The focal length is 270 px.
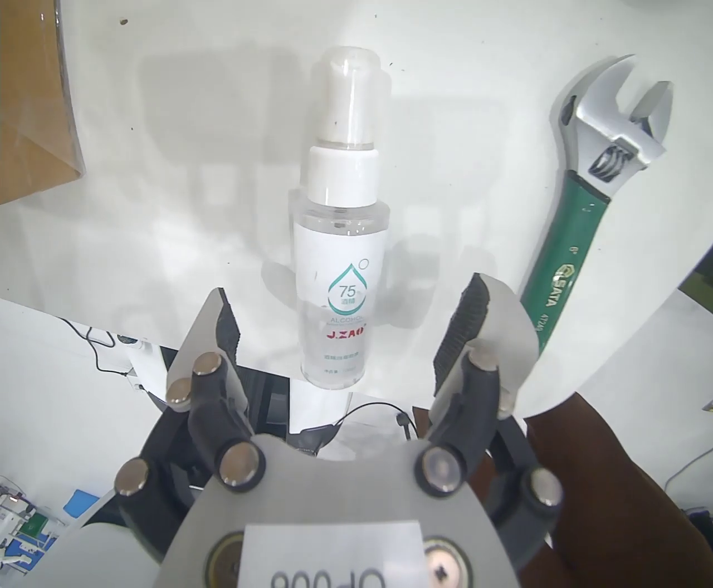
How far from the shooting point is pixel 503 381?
76 millimetres

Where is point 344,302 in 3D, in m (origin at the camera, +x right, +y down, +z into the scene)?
(-0.001, 0.008, 0.114)

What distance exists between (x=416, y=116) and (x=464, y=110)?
18mm

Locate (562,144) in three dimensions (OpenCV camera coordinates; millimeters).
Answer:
(87, -56, 100)

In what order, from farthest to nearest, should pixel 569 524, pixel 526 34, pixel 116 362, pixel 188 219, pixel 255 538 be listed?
pixel 116 362 → pixel 569 524 → pixel 188 219 → pixel 526 34 → pixel 255 538

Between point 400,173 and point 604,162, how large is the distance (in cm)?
8.1

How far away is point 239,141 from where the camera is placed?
11.5 cm

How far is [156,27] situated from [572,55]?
157 mm

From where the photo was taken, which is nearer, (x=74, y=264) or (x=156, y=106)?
(x=156, y=106)

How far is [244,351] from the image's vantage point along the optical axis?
0.190 metres

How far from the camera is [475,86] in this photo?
0.310 ft

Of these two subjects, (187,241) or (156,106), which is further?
(187,241)

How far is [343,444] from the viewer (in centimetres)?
126.3

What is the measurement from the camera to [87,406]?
1404mm

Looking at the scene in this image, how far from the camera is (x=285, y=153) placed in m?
0.116

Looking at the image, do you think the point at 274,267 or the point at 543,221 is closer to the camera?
the point at 543,221

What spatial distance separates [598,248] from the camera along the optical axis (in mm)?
120

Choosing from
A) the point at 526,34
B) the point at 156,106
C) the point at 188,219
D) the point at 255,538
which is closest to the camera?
the point at 255,538

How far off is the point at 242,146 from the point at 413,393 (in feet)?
0.619

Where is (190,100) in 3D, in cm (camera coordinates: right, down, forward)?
(-6.6, -7.8, 10.8)

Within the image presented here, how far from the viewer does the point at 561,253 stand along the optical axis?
0.117m

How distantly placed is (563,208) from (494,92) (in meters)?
0.058

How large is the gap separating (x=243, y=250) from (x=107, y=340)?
1393 mm
